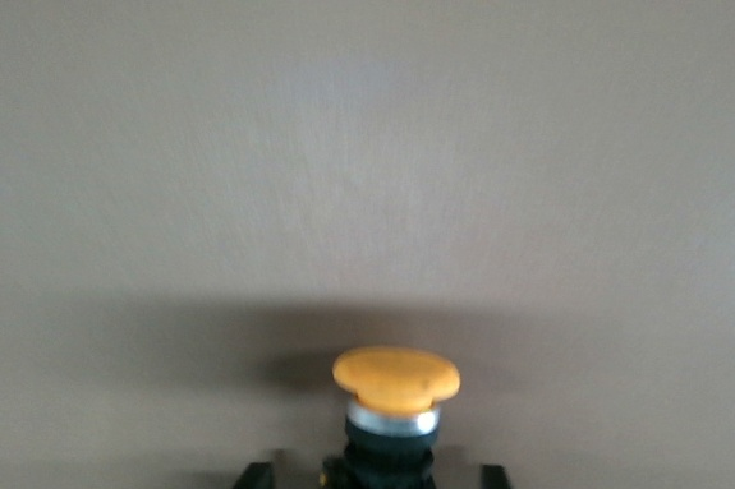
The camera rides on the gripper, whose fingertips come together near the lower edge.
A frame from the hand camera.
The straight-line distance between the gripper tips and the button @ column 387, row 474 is 2.4 cm.
